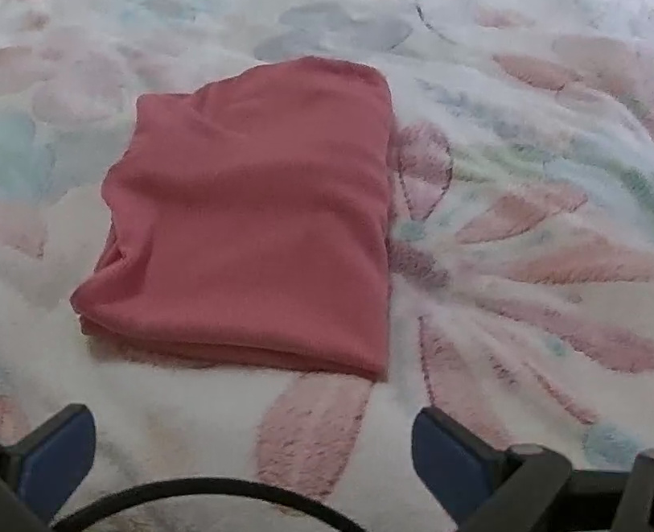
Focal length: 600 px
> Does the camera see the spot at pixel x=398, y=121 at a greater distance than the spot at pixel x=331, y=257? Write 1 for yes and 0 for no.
1
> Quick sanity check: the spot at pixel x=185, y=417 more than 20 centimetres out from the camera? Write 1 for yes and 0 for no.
1
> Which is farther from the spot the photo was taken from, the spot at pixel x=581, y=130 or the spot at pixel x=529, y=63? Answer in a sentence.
From the camera's viewpoint, the farther of the spot at pixel x=581, y=130 and the spot at pixel x=529, y=63 is the spot at pixel x=529, y=63.
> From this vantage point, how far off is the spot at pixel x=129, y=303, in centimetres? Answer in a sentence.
As far as I can tell, the spot at pixel x=129, y=303 is 33.0 centimetres from the camera.
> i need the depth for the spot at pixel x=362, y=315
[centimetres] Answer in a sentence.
From the viewpoint of this photo, the spot at pixel x=362, y=315 is 33.8 centimetres away.
